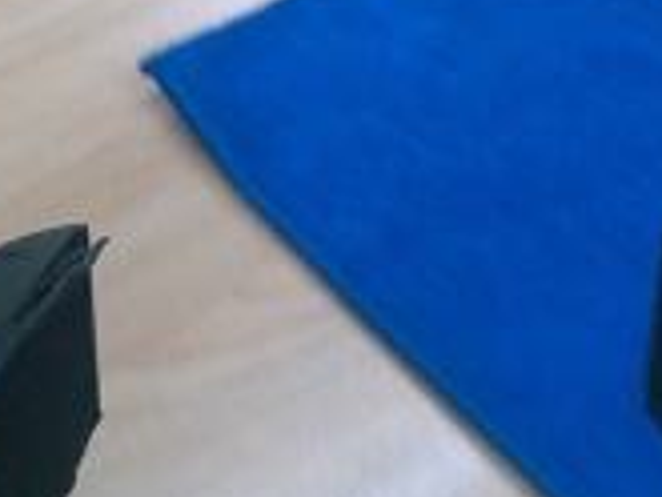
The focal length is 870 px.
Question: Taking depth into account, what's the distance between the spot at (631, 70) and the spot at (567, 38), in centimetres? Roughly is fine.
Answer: approximately 2 centimetres

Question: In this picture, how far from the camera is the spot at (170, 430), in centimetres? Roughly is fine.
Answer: approximately 19 centimetres

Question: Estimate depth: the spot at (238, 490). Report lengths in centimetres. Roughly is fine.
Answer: approximately 18 centimetres

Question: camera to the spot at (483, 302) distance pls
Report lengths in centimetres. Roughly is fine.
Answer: approximately 21 centimetres

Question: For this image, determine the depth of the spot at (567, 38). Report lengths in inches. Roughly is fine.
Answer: approximately 10 inches

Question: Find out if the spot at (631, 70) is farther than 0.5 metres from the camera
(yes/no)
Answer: no

